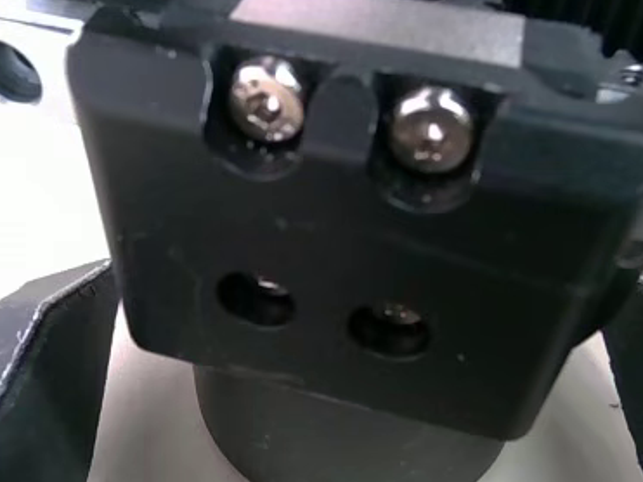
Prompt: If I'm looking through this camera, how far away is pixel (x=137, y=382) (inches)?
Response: 4.1 in

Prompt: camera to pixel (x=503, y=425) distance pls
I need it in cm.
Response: 6.4 cm

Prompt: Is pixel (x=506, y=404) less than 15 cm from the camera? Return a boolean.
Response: True

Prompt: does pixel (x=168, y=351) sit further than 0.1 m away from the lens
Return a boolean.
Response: False

